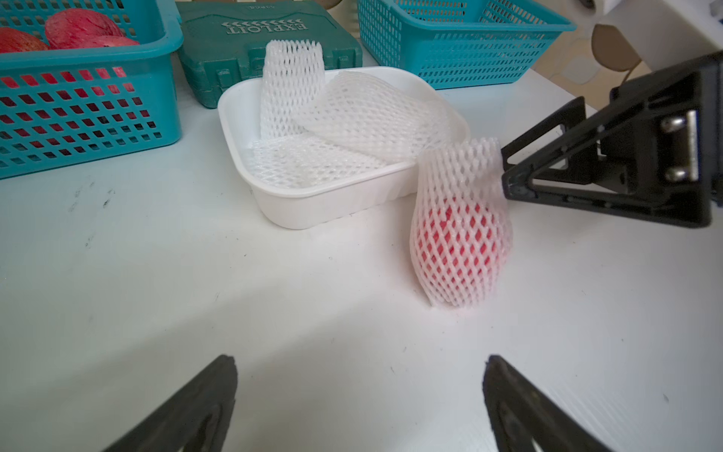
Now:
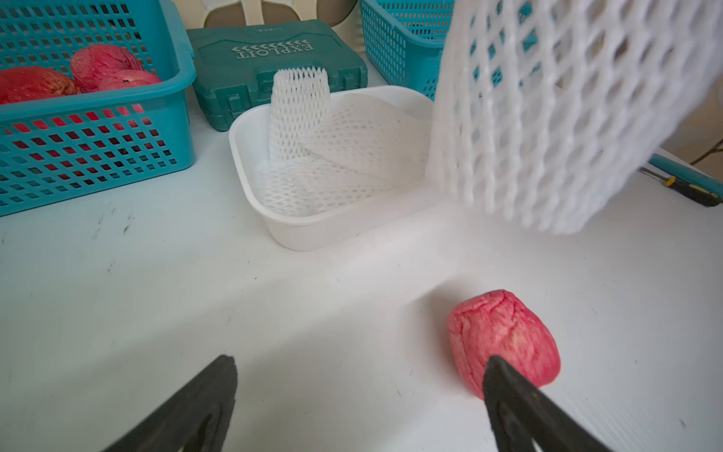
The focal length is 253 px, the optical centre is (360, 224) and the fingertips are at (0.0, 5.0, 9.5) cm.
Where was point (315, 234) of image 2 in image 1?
[309, 210]
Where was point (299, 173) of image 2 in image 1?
[291, 149]
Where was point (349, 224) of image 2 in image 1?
[343, 201]
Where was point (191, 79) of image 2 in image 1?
[178, 43]
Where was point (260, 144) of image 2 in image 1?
[250, 121]
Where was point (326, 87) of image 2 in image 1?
[321, 63]
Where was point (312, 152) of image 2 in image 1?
[305, 129]
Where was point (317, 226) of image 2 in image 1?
[311, 201]
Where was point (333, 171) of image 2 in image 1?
[327, 149]
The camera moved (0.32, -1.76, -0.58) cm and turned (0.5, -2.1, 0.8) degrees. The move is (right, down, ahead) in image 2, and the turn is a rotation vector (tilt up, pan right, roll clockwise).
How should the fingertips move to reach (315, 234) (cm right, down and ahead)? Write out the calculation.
Match in image 1: (309, 210)
Lens distortion: small, but non-square pixels can throw off triangulation
Depth ≈ 23.5 cm
Right of the camera = (x − centre x) × depth ÷ focal length = (315 − 360) × 23.5 ÷ 253 = -4.2 cm
Down from the camera = (y − centre y) × depth ÷ focal length = (234 − 224) × 23.5 ÷ 253 = 0.9 cm
Offset = (right, down, depth) − fingertips = (-4.2, 0.9, 23.5) − (0.0, 5.0, 9.5) = (-4.2, -4.1, 14.0) cm
Between the fingers? no
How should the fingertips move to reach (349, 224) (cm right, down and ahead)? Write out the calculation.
Match in image 1: (343, 201)
Lens distortion: small, but non-square pixels can throw off triangulation
Depth ≈ 24.8 cm
Right of the camera = (x − centre x) × depth ÷ focal length = (349 − 360) × 24.8 ÷ 253 = -1.1 cm
Down from the camera = (y − centre y) × depth ÷ focal length = (224 − 224) × 24.8 ÷ 253 = 0.0 cm
Offset = (right, down, depth) − fingertips = (-1.1, 0.0, 24.8) − (0.0, 5.0, 9.5) = (-1.1, -5.0, 15.3) cm
Between the fingers? no
